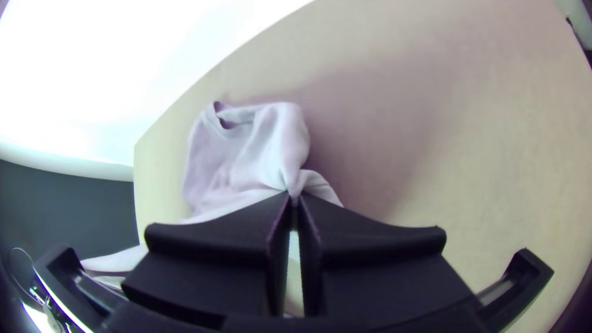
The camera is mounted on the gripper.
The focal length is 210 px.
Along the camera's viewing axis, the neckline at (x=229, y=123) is 25.9 cm out.
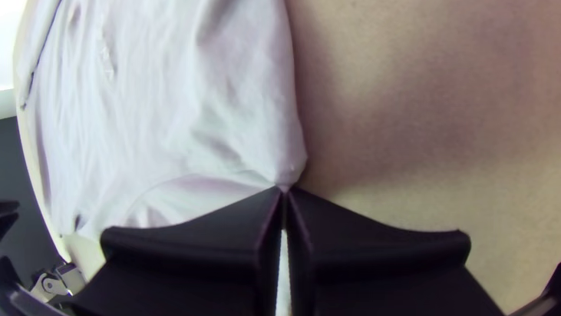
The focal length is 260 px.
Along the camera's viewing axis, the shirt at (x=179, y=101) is 13.2 cm out.
